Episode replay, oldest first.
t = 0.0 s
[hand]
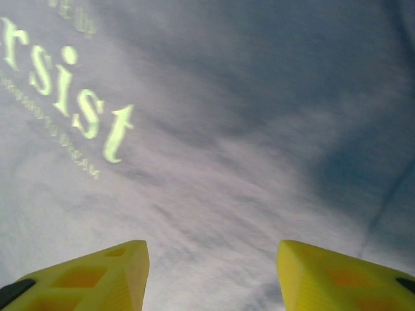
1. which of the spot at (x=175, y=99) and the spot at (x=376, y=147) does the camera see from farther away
The spot at (x=175, y=99)
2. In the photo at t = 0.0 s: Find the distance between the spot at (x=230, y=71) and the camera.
Roughly 4.3 in
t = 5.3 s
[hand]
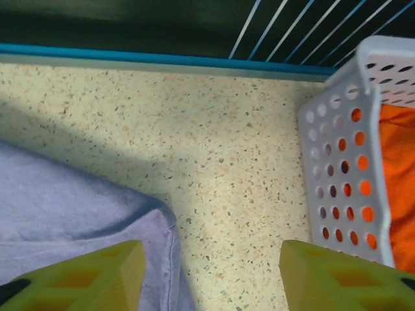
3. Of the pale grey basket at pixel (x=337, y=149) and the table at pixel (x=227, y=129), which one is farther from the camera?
The table
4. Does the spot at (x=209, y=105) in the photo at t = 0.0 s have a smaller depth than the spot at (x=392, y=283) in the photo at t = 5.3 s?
No
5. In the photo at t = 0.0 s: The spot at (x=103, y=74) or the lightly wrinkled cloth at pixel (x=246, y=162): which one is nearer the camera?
The lightly wrinkled cloth at pixel (x=246, y=162)
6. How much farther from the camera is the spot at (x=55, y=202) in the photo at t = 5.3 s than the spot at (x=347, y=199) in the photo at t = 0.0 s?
2.2 in
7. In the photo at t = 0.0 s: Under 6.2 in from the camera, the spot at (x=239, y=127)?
Yes
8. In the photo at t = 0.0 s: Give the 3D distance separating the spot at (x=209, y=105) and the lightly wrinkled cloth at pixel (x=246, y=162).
Roughly 1.3 in
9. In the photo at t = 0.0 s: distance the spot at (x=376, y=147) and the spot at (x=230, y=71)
Roughly 2.5 in
